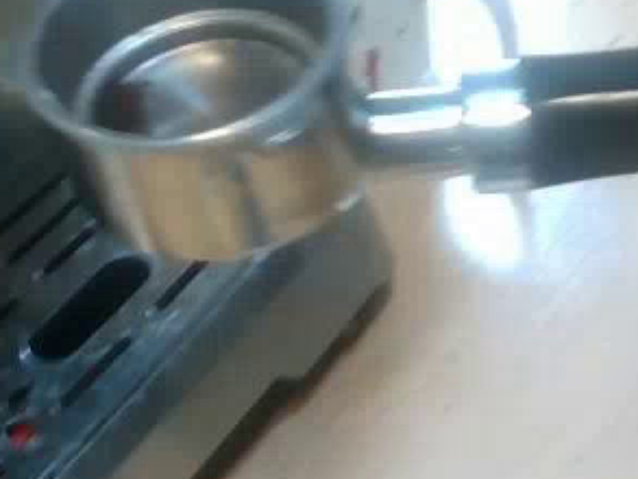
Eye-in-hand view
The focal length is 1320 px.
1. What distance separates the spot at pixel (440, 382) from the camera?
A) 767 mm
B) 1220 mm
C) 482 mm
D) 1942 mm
C)
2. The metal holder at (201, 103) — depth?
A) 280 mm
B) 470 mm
A)
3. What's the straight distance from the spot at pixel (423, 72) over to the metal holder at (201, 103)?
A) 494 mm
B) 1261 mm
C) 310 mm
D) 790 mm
C)
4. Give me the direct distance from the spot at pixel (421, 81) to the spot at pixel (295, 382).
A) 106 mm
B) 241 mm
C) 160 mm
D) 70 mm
C)
